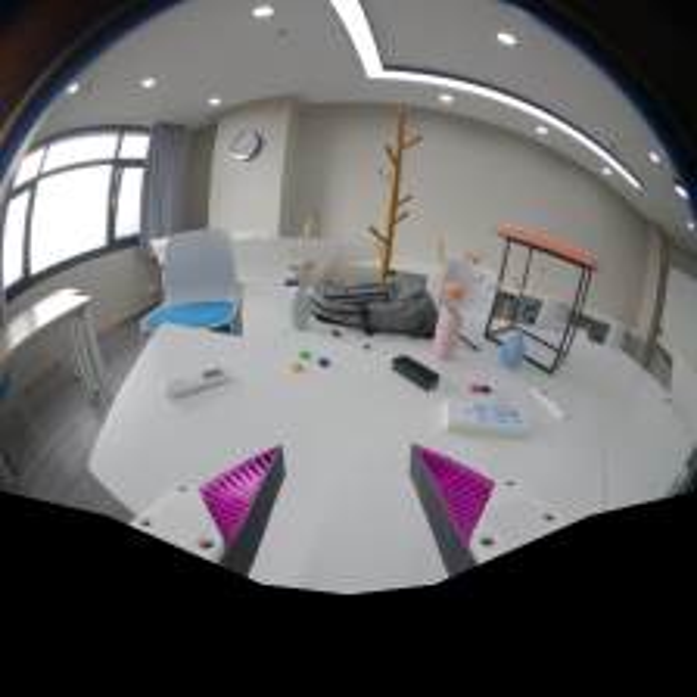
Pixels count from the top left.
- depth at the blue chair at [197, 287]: 123 centimeters
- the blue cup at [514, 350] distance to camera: 79 centimeters
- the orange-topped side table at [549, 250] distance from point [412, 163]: 237 centimeters
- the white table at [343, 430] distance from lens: 51 centimeters
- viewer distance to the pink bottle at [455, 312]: 77 centimeters
